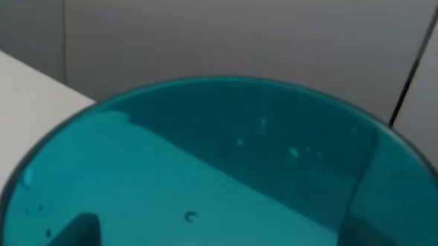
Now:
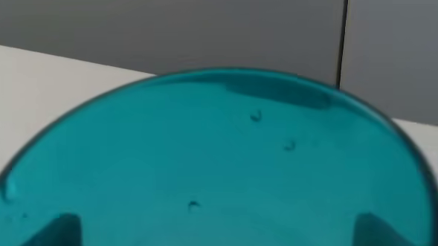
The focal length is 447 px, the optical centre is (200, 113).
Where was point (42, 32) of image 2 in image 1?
[109, 82]
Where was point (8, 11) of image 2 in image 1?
[87, 57]
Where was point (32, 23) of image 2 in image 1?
[103, 72]
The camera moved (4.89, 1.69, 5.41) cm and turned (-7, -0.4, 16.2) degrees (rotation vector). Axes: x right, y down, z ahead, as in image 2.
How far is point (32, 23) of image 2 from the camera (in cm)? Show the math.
Same point in image 1: (103, 72)
Lens distortion: small
Without the rotation = (103, 72) rotated by (7, 0.4, -16.2) degrees = (89, 46)
Shift in x = 89 - 32 = 57 px
Pixels from centre = 89 - 200 = -111 px
Depth = (focal length * move right - pixels from centre * move ahead) / shift = (447 * 4.89 - (-111) * 5.41) / 57 = (2185.83 - (-600.51)) / 57 = 2786.34 / 57 = 48.9 cm
